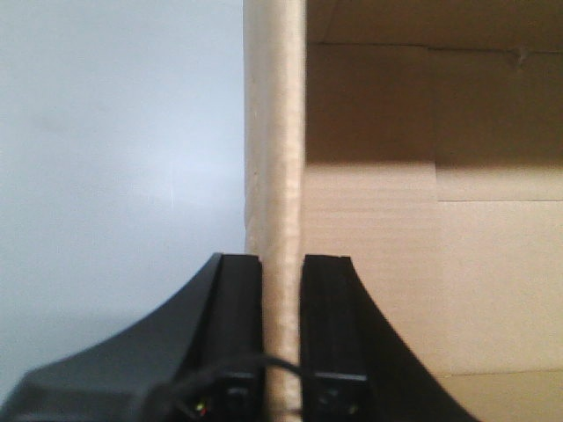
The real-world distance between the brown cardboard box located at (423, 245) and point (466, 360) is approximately 3 in.
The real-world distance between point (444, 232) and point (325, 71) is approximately 6 in.
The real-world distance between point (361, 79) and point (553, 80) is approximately 6 in.
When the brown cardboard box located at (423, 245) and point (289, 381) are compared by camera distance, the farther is the brown cardboard box located at (423, 245).
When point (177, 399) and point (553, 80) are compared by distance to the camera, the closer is point (177, 399).
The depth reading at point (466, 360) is 12 in.
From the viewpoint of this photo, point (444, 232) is 13 in away.
